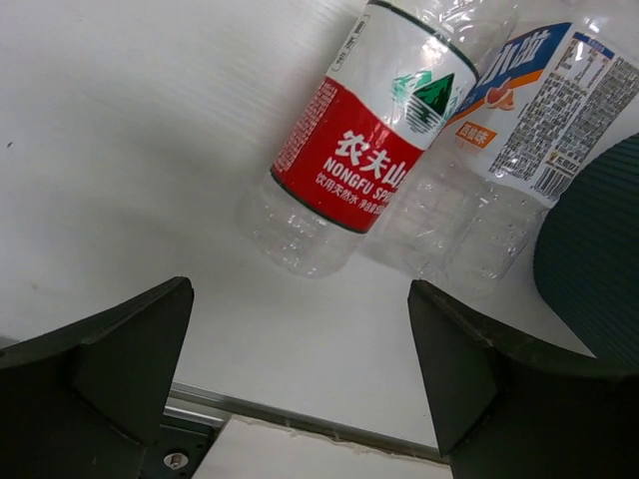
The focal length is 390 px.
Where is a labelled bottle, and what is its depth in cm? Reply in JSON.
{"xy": [411, 59], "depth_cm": 15.7}
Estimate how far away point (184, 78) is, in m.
0.202
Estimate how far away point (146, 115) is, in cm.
20.8
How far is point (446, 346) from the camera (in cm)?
10.8
